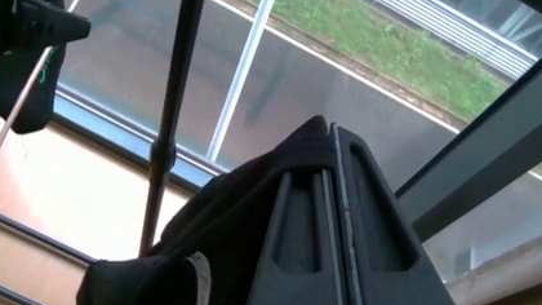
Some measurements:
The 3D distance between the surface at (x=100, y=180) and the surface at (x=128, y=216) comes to 0.16 m.
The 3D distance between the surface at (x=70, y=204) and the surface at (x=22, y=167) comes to 0.20 m.
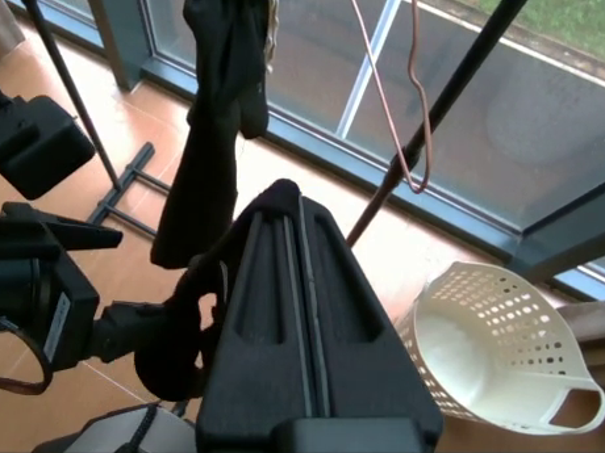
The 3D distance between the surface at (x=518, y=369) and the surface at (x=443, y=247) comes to 0.46 m.
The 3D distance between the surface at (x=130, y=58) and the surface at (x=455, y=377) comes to 1.60 m.
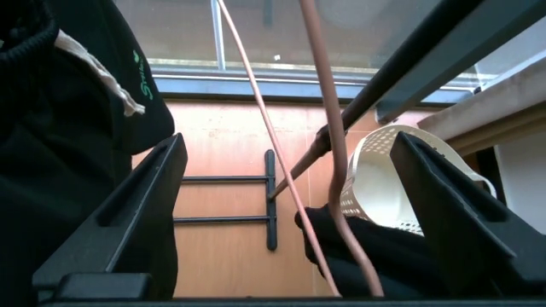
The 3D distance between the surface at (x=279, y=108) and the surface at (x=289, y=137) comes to 0.15 m.
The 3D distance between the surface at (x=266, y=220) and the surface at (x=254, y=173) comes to 0.21 m.
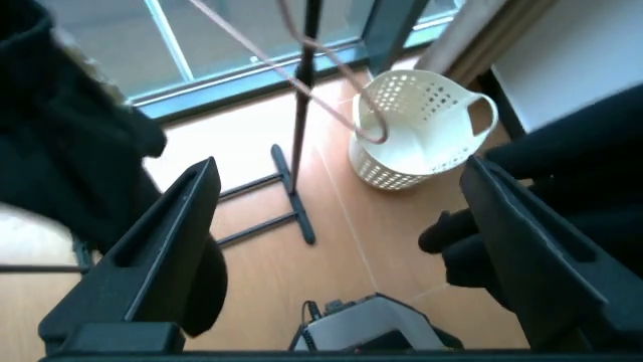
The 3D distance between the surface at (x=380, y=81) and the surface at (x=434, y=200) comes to 0.55 m.
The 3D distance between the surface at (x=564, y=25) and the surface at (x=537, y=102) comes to 0.30 m.
